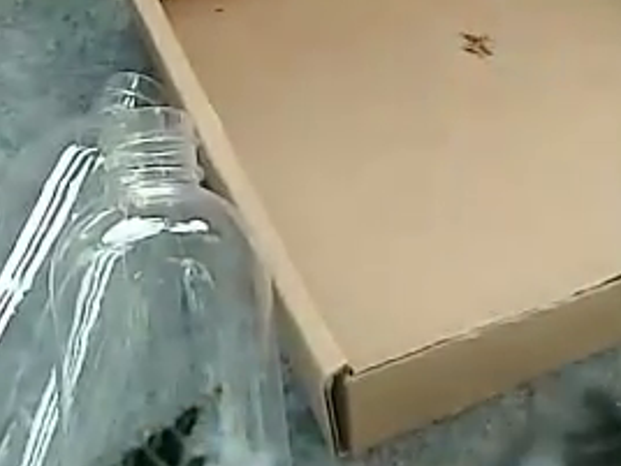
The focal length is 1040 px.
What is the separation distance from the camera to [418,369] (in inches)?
7.90

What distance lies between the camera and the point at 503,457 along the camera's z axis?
223 mm

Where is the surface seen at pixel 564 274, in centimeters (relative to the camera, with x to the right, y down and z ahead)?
(5.9, 1.0, 24.5)

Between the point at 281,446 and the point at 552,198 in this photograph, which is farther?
the point at 552,198

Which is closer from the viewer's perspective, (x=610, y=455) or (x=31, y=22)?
(x=610, y=455)

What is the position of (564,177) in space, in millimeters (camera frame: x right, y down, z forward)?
(62, -14, 260)

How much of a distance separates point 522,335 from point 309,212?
0.07 metres

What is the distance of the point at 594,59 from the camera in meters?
0.28

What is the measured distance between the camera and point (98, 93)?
0.29 metres

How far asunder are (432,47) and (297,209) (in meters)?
0.06

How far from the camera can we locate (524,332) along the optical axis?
0.676 feet

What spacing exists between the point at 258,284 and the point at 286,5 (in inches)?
4.74

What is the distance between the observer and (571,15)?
0.29 meters

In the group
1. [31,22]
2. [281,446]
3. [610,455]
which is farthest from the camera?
[31,22]

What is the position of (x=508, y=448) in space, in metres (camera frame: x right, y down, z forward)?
(0.043, 0.046, 0.225)

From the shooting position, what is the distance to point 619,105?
27.1 centimetres

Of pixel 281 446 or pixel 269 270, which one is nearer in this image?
pixel 269 270

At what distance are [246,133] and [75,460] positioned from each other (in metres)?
0.10

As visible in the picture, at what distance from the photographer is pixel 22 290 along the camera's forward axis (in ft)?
0.83

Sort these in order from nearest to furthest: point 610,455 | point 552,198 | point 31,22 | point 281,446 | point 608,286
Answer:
point 610,455 < point 608,286 < point 281,446 < point 552,198 < point 31,22

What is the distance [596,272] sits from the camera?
0.24m

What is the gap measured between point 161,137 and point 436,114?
9.5 centimetres

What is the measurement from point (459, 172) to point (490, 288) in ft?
0.11
